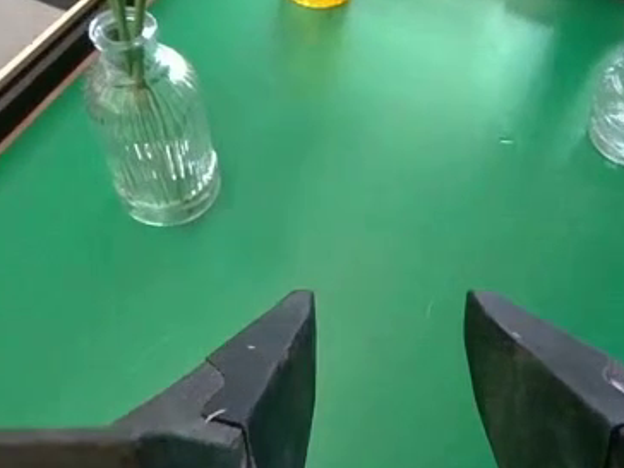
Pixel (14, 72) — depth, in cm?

38.9 centimetres.

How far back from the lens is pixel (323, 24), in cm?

45.3 centimetres.

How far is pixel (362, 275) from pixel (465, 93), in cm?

18.0 centimetres.

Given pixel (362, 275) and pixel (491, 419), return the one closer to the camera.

Pixel (491, 419).

